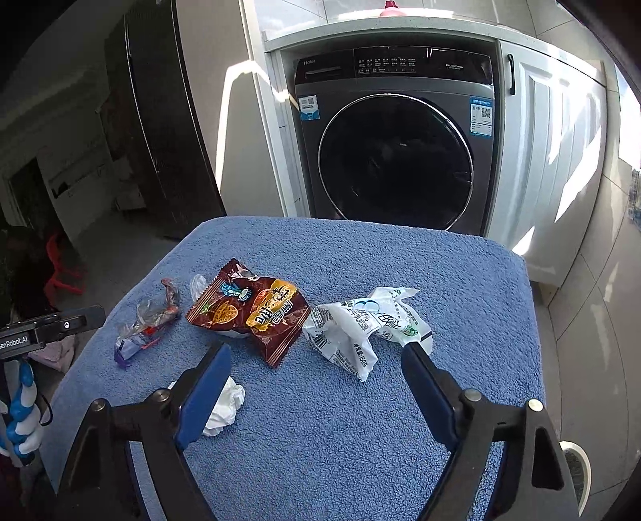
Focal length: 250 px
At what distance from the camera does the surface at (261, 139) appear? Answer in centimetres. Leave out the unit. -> 70.0
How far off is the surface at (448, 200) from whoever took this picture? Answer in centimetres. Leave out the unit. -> 61.6
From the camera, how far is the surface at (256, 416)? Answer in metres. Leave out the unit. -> 0.181
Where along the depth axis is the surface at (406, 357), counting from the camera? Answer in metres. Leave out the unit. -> 0.104
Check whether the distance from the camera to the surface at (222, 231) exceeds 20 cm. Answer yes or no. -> yes
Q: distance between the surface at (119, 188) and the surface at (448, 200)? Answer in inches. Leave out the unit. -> 141.9
